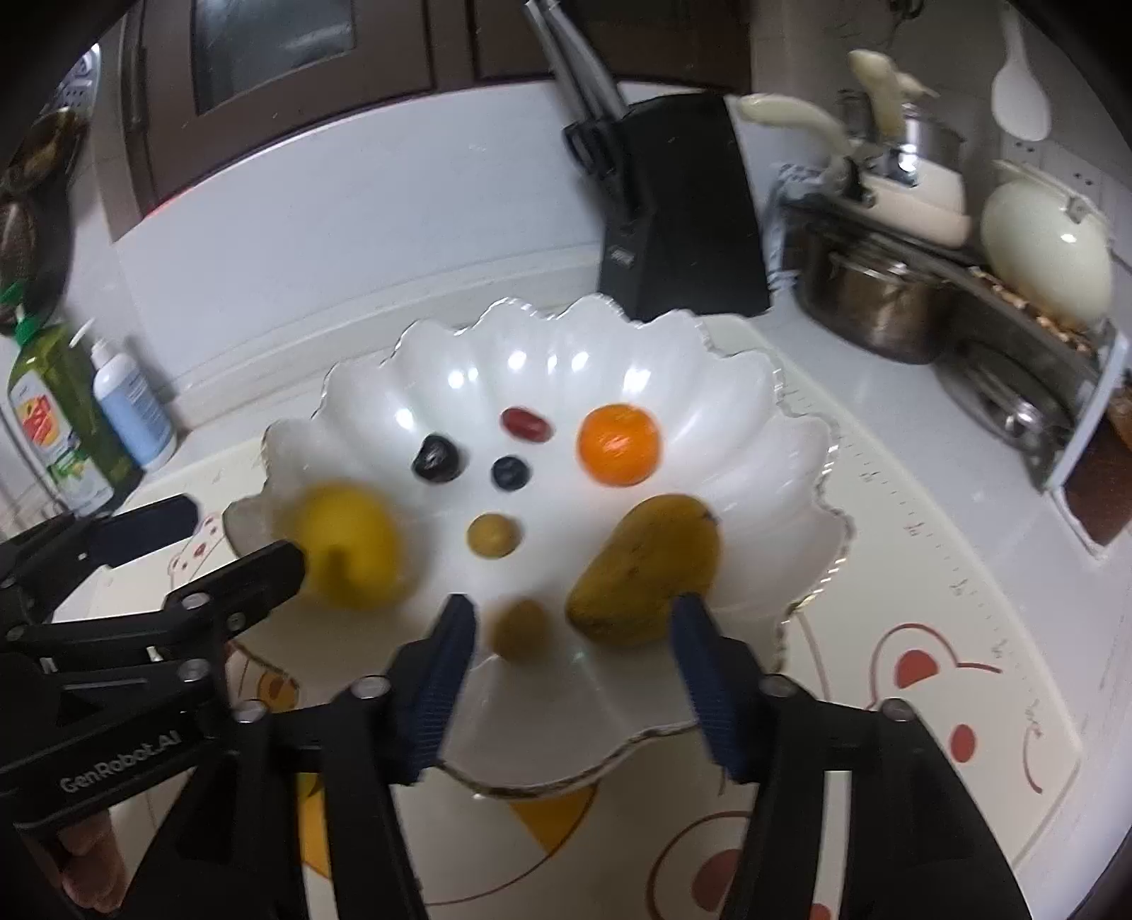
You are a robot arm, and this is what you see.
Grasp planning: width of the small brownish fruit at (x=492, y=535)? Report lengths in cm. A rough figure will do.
3 centimetres
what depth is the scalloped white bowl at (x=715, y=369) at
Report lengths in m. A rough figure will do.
0.23 metres
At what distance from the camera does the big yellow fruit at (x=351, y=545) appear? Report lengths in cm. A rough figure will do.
16 centimetres
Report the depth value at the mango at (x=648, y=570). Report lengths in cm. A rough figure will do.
16 centimetres
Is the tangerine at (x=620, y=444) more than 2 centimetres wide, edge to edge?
yes
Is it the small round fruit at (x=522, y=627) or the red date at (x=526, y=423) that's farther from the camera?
the red date
